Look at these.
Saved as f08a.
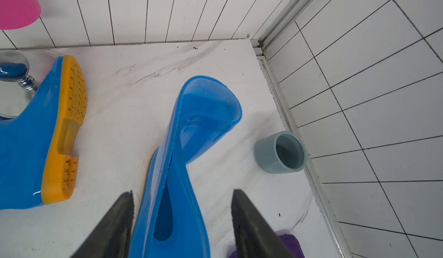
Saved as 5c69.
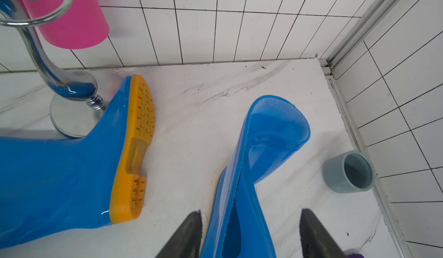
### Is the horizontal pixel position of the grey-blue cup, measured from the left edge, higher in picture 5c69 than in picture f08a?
Yes

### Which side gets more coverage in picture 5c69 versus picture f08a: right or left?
Left

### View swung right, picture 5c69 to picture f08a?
Yes

